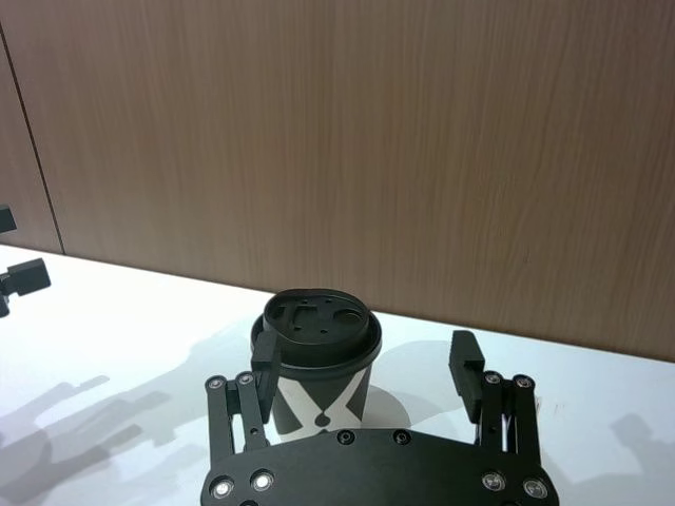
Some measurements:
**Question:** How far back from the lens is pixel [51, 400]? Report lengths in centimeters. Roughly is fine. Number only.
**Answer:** 36

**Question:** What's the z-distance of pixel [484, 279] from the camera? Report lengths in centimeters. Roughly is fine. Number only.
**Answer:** 44

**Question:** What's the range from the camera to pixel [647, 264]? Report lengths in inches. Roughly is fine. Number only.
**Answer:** 15

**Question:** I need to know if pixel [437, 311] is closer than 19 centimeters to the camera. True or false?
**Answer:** false

